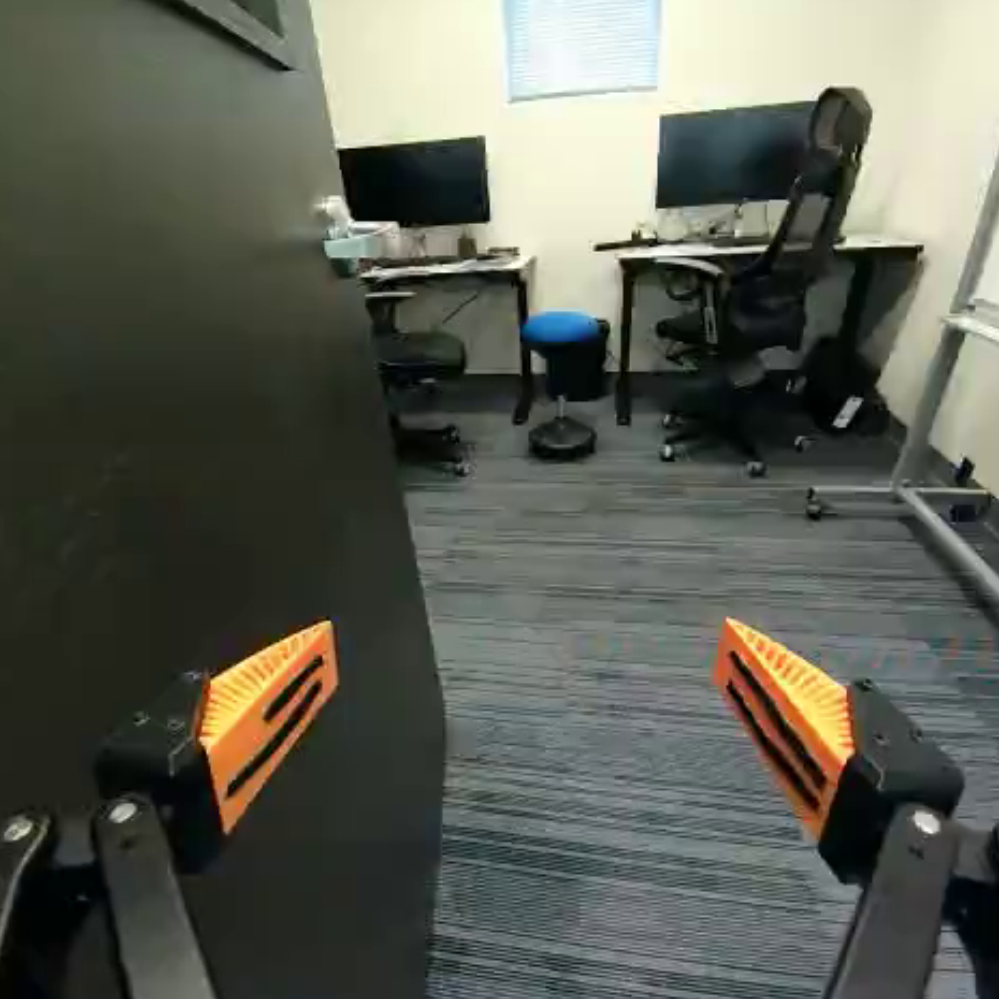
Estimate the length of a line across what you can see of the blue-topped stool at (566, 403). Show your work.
True size ≈ 60.6 cm
Opposite edges: (566, 312), (566, 458)
Apparent size = 458 − 312 = 146 px
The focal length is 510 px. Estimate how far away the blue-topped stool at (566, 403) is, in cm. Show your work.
Depth = focal length × true size ÷ apparent size = 510 × 60.6 ÷ 146 = 211.7 cm
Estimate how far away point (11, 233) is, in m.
0.215
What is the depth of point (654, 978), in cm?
76.1
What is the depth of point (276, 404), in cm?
44.8
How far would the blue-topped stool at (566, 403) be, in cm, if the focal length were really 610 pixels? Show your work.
Depth = focal length × true size ÷ apparent size = 610 × 60.6 ÷ 146 = 253.2 cm
